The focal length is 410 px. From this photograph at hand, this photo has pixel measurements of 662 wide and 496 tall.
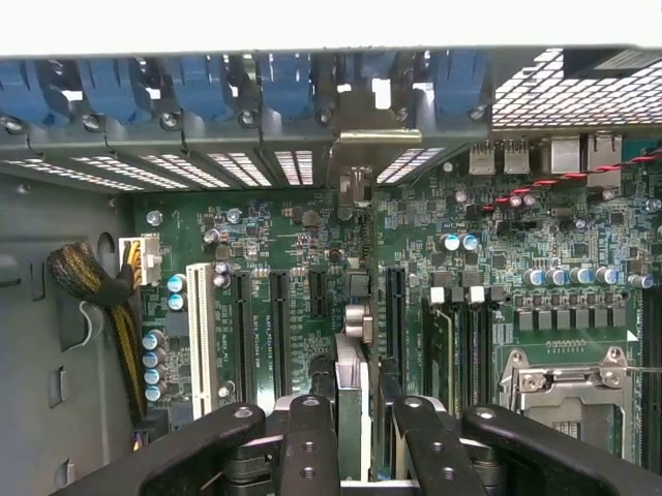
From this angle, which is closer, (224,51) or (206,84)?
(224,51)

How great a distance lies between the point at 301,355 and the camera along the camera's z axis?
8.59 inches

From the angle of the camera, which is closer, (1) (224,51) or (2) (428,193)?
(1) (224,51)

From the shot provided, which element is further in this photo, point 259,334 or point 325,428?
point 259,334

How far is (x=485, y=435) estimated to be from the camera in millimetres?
96

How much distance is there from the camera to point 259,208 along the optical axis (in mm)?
216

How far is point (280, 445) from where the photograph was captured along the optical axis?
0.098 m

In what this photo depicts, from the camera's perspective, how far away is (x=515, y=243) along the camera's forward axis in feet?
0.723

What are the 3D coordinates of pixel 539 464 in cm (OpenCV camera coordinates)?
(4.5, 4.6, 8.7)

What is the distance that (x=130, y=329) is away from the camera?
0.201 metres

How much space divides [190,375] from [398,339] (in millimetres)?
113

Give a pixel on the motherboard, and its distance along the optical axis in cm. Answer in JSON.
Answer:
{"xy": [310, 248], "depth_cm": 21.7}

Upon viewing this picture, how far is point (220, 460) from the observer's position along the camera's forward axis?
0.093 meters

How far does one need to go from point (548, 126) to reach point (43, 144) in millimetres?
190

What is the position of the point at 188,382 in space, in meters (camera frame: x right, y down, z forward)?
(-0.075, 0.069, 0.217)

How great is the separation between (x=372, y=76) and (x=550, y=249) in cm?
16.6

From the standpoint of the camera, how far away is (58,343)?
0.522ft

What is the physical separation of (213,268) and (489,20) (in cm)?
17.5
